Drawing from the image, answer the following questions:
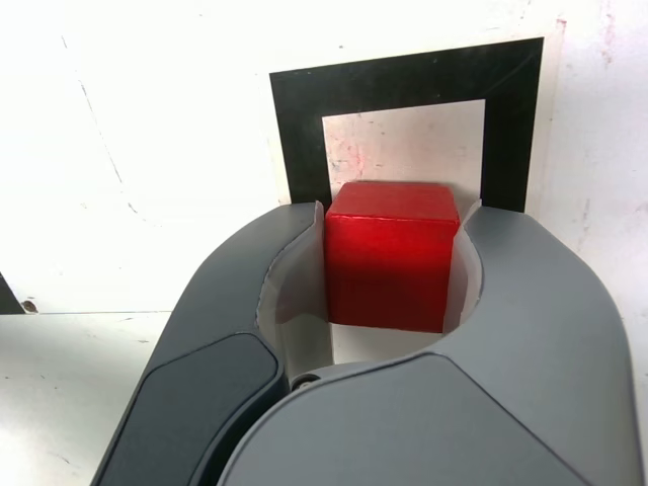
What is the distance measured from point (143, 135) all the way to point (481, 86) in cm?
13.7

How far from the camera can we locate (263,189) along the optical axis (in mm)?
173

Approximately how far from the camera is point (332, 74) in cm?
14.7

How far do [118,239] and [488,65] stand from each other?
0.180m

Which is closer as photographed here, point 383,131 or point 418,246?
point 418,246

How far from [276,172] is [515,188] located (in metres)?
0.098

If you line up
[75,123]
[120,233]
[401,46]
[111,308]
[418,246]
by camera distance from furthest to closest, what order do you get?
[111,308]
[120,233]
[75,123]
[401,46]
[418,246]

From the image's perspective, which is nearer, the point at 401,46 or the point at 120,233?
the point at 401,46

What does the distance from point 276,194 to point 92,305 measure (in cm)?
12.9

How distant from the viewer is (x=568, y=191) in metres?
0.157

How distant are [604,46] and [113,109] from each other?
18.5cm

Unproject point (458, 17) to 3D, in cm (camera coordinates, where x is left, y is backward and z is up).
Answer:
(-4.7, -13.4, 7.7)

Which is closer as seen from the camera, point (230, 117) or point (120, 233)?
point (230, 117)

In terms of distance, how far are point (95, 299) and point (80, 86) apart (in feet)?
0.369

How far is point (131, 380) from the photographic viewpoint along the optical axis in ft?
0.801

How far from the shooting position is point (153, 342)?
22.6cm

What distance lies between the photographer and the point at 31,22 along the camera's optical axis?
5.97 inches

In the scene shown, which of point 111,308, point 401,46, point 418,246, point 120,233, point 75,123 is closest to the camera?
point 418,246

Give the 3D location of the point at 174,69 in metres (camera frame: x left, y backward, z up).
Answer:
(0.057, -0.153, 0.068)

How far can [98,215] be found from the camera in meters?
0.189

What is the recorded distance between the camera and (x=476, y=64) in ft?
0.458

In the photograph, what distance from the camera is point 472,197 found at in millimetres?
163

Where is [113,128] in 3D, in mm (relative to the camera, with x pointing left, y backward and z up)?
(88, -168, 49)
